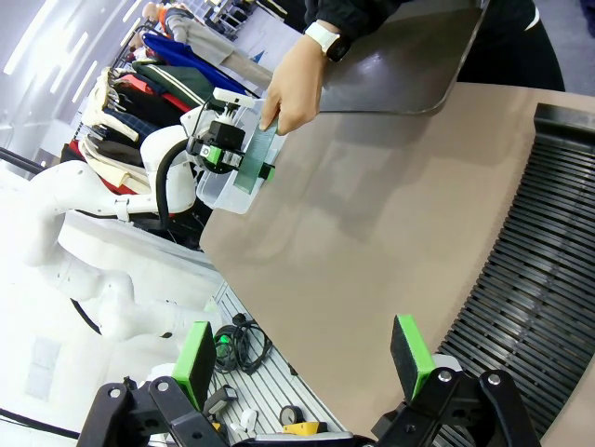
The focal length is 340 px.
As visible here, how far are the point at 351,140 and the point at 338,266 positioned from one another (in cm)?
27.8

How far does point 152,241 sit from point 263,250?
1448mm

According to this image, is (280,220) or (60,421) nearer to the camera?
(280,220)

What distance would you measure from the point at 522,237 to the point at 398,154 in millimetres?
291

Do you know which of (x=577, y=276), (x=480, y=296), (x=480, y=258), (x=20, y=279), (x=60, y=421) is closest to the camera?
(x=577, y=276)

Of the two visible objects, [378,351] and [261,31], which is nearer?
[378,351]

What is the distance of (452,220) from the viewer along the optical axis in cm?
45.3

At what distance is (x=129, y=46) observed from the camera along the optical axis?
300.2cm

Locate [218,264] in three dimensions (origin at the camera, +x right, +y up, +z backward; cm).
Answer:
(-22.2, -9.7, -92.3)

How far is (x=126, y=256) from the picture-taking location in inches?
65.33

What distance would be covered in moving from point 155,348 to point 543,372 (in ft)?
5.734

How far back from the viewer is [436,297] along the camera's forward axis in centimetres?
42.9

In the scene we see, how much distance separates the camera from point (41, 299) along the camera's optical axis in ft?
4.068

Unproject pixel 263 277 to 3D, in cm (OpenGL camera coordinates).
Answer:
(-7.7, -10.6, -74.4)

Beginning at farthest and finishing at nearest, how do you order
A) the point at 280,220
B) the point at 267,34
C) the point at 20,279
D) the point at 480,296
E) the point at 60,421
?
the point at 267,34 > the point at 60,421 > the point at 20,279 > the point at 280,220 > the point at 480,296

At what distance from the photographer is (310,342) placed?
56.9 centimetres

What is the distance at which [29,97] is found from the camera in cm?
263.1

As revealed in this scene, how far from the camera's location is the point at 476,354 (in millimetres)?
338

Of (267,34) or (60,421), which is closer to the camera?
(60,421)

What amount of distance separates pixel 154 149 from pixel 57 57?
3.684 metres

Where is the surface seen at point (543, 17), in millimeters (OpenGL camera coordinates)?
(1428, 1238, -1285)

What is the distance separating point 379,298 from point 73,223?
163.6 cm

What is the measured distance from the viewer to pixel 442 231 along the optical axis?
18.12 inches
